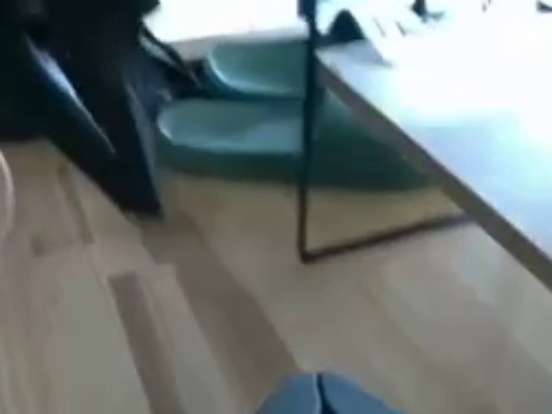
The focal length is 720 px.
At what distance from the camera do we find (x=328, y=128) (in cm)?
60.1

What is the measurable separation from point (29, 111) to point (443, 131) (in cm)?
19.4

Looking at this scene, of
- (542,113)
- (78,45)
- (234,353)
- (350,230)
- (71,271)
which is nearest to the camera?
(78,45)

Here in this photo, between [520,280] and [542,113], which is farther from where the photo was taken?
[520,280]

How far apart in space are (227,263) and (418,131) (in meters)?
0.198

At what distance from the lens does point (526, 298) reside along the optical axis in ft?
1.557

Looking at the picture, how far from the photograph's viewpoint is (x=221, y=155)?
23.24 inches

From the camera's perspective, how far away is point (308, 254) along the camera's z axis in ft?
1.668

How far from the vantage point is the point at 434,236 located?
53.2 centimetres

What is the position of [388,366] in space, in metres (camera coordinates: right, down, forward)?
(0.066, 0.094, 0.417)

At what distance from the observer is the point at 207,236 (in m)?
0.524

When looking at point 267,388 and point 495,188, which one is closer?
point 495,188

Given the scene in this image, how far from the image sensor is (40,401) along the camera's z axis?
1.266 feet

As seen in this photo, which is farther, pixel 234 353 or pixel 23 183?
pixel 23 183

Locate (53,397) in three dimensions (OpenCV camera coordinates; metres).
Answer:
(-0.124, 0.106, 0.388)

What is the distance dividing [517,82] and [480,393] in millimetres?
172

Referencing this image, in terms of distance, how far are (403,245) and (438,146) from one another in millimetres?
198

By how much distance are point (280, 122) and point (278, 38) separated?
0.412 feet

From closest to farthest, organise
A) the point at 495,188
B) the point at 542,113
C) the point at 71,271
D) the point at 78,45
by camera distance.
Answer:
1. the point at 78,45
2. the point at 495,188
3. the point at 542,113
4. the point at 71,271

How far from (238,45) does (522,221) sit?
0.474 metres

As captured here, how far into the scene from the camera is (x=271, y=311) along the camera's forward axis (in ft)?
1.497

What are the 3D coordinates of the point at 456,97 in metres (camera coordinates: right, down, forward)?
(0.092, -0.055, 0.379)

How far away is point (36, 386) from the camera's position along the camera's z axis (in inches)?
15.57
